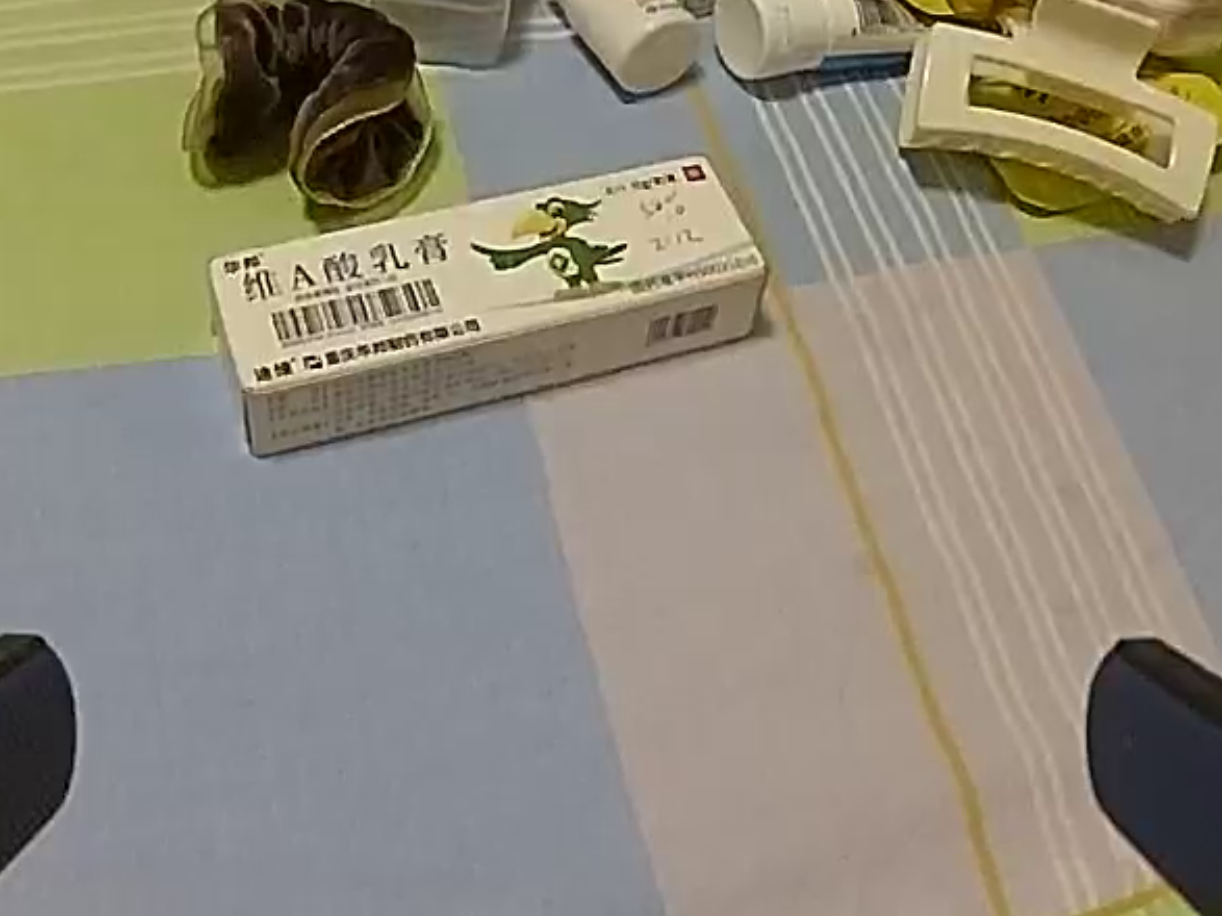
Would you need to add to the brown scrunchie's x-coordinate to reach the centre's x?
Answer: yes
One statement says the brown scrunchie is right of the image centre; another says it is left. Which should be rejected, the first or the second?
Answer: the first
